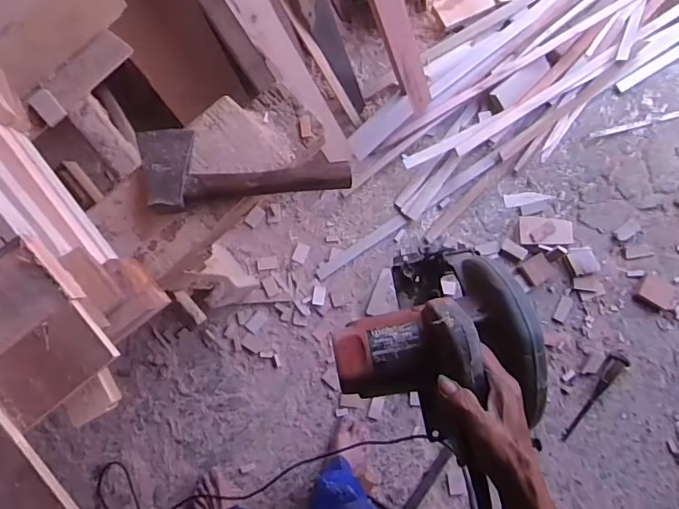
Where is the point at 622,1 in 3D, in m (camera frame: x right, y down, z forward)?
(0.816, -0.731, 1.407)

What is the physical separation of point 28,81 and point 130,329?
49.3 cm

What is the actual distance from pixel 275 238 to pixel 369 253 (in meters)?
0.264

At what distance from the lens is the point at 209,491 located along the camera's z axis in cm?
123.0

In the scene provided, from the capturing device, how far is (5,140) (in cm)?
54.7

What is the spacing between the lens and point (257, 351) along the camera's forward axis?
4.321ft

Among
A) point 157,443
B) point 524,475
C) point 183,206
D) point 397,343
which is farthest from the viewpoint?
point 157,443

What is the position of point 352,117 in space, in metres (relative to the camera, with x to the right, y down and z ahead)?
(0.036, -0.376, 1.332)

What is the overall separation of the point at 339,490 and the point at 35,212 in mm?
811

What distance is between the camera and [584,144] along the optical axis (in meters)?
1.403

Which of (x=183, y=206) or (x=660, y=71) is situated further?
(x=660, y=71)

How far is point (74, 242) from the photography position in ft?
1.738

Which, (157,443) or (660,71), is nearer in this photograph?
(157,443)

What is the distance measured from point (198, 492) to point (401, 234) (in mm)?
857

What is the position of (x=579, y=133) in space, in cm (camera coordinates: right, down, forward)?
(69.4, -35.1, 140.9)

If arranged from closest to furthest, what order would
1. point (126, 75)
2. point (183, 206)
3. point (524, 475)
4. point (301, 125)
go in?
point (524, 475) → point (183, 206) → point (301, 125) → point (126, 75)

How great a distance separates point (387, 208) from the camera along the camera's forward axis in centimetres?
137.3

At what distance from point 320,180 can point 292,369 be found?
80.3cm

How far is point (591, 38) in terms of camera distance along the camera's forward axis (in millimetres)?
1399

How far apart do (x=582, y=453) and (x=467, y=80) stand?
1.075 m

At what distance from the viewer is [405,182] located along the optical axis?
1.370 metres

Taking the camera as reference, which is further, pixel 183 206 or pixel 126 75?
pixel 126 75

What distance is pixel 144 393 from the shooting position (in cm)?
129.0
